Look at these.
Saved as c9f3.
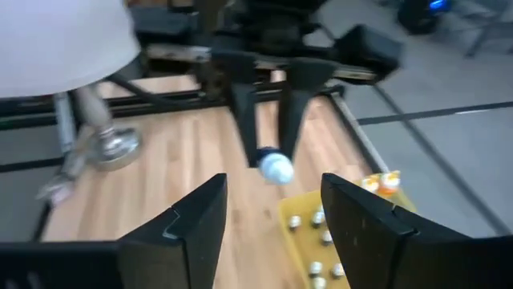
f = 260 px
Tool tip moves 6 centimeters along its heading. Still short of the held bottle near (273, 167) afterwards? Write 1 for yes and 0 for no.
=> 0
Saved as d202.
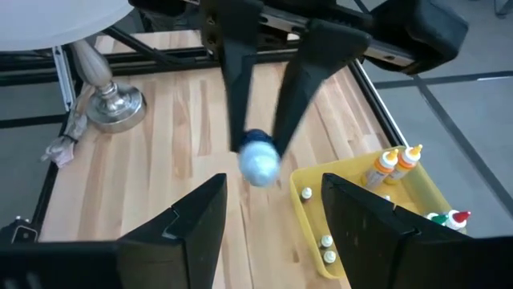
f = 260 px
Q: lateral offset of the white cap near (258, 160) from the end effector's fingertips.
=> 0.9 centimeters to the left
